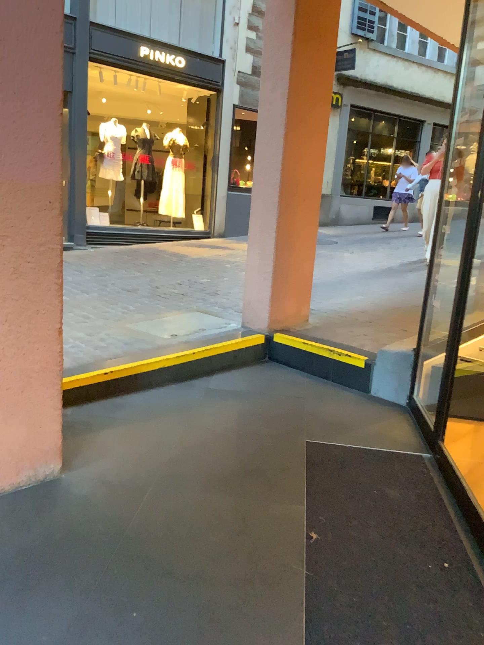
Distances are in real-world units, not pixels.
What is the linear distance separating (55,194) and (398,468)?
181 cm

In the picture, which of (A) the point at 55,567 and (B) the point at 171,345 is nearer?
(A) the point at 55,567

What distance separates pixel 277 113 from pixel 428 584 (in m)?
2.98

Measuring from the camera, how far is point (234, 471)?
227 centimetres

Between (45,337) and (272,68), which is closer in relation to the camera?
(45,337)

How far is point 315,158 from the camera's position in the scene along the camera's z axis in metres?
3.80

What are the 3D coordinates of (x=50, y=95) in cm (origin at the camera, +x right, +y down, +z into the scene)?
(-64, -73, 180)

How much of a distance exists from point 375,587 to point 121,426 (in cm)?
144

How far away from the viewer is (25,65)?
1741 millimetres

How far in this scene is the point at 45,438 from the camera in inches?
80.7

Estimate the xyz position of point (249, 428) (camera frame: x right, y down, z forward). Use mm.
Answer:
(43, 568, 2717)

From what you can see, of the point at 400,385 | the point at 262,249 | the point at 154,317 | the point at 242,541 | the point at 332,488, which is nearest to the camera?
the point at 242,541

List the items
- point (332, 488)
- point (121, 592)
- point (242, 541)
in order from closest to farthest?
point (121, 592)
point (242, 541)
point (332, 488)

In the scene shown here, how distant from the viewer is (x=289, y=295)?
4016 mm

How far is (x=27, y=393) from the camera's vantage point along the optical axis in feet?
6.45

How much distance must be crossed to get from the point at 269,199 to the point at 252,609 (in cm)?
287

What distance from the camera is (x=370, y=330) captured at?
395 cm

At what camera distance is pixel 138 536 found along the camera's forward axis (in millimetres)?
1782

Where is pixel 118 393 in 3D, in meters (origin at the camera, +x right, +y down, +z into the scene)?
(-0.69, 0.43, 3.02)

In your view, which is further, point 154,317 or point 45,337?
point 154,317

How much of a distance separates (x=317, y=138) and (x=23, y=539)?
10.1ft

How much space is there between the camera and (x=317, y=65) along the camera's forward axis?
12.1 ft

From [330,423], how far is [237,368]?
97cm
